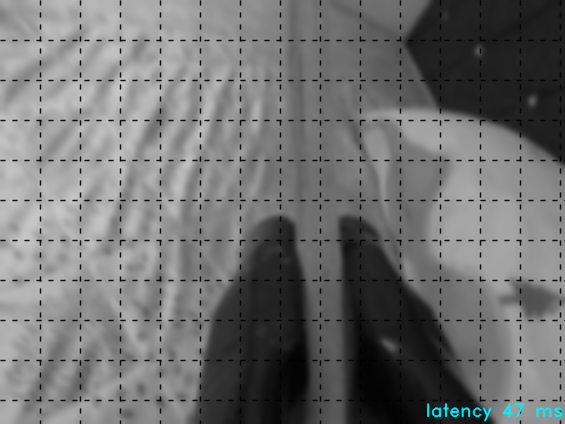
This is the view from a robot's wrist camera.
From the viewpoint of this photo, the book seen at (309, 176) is 7 centimetres away.
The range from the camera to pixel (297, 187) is 7 centimetres.
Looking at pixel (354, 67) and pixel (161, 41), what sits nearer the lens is pixel (161, 41).
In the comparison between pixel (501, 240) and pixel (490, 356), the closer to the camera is pixel (490, 356).
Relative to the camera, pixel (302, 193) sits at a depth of 7 centimetres.
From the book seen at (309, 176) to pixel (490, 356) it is 34 centimetres.
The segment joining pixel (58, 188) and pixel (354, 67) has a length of 77 centimetres.
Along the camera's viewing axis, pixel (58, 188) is 35 centimetres out.
